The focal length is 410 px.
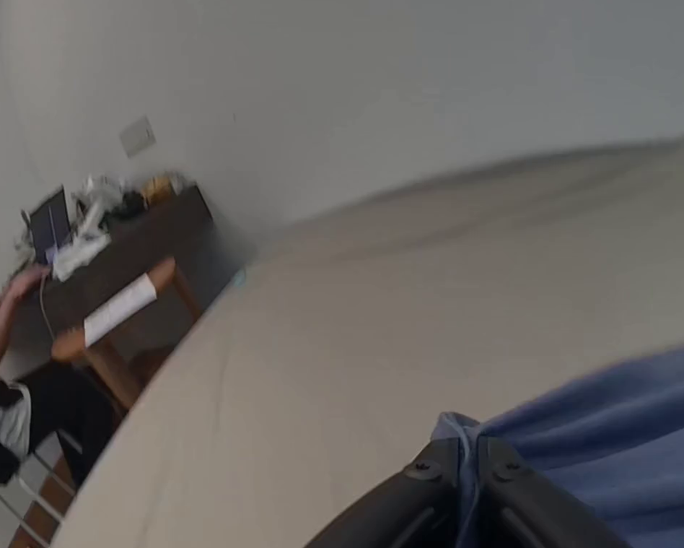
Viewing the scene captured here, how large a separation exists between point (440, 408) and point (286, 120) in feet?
3.221

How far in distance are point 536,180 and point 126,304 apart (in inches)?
40.81

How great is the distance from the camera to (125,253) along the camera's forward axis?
1.103 metres

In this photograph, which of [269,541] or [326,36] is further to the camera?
[326,36]

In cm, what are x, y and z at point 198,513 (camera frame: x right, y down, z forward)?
(-20.3, 29.6, 46.0)

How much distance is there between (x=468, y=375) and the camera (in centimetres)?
47.2

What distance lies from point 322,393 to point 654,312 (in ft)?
1.501

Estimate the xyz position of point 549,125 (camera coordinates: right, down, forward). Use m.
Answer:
(0.524, -0.397, 0.927)

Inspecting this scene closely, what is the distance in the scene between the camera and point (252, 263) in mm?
1174

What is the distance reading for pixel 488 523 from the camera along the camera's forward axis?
0.251ft

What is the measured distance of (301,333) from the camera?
28.70 inches

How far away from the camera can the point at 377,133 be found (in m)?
1.102

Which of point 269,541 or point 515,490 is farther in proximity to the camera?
point 269,541

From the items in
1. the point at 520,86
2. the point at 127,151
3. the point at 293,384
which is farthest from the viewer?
the point at 127,151

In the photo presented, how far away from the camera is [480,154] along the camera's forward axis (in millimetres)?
1035

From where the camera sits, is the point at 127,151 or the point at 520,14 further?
the point at 127,151

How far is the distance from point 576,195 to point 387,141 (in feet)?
1.825

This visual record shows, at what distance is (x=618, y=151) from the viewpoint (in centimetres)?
83.5

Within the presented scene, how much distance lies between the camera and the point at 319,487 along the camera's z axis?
42.6cm

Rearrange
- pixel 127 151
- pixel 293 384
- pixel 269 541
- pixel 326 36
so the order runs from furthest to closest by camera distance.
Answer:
pixel 127 151 → pixel 326 36 → pixel 293 384 → pixel 269 541

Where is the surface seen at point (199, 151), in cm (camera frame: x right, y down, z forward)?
(-49.8, -39.6, 132.4)

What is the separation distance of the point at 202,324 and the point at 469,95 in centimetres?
87.1

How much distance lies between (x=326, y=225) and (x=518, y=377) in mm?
816
